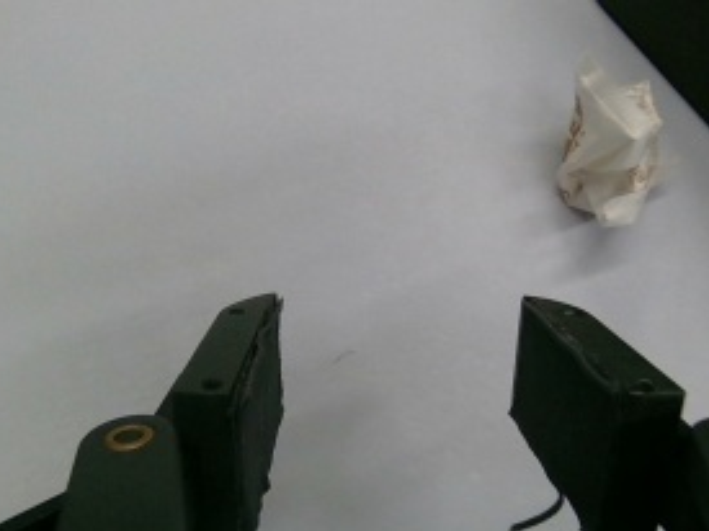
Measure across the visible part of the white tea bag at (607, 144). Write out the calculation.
True size ≈ 2.5 cm
Edge pixels: (567, 136), (656, 154)
Apparent size = √((656 - 567)² + (154 - 136)²) = 91 px
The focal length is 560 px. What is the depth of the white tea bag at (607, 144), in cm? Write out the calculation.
Distance from the camera = focal length × true size / apparent size = 560 × 2.5 / 91 = 15.4 cm
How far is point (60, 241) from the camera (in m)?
0.152
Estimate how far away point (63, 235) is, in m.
0.153
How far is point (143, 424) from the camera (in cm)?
7.0
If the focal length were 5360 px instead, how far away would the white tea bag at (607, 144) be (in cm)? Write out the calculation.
Distance from the camera = focal length × true size / apparent size = 5360 × 2.5 / 91 = 147.3 cm
